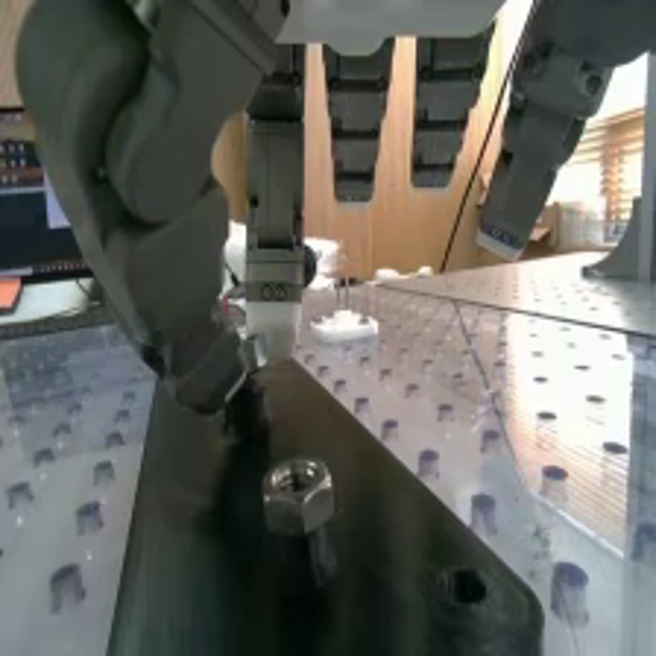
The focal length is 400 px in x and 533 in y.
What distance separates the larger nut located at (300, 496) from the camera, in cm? 7
